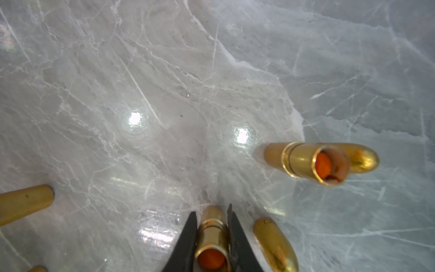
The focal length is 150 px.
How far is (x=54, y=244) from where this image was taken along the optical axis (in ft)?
0.397

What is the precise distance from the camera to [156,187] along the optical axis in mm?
122

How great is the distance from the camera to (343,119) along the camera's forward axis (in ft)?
0.403

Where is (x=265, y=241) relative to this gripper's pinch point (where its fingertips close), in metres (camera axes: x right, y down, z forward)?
(0.033, 0.016, 0.004)

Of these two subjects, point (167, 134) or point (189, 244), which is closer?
point (189, 244)

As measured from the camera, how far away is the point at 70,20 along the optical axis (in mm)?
133

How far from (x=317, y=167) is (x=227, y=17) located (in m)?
0.128

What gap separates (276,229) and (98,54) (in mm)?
191

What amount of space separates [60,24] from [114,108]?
86 millimetres

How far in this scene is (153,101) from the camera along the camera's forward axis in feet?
0.416

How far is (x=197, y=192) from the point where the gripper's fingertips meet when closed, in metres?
0.030

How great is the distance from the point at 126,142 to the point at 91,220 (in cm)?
6.3

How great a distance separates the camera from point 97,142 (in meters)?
0.126

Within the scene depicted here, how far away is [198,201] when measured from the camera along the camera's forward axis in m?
0.121

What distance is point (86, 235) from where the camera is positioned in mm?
121

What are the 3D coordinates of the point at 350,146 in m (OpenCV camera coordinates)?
(0.084, 0.008, 0.093)

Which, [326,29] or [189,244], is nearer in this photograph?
[189,244]

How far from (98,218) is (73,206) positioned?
2.3 cm

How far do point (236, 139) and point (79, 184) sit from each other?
13.1cm

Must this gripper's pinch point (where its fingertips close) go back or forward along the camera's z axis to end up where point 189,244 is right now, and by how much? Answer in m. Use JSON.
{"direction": "back", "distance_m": 0.027}

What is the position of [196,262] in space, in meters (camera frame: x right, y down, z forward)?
(-0.007, 0.053, 0.067)

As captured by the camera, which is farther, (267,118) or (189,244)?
(267,118)

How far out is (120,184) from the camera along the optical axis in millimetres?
123

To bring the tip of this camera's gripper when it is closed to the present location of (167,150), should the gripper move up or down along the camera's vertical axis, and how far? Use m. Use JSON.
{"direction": "up", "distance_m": 0.037}

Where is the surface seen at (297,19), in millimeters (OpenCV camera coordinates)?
(72, -90, 129)
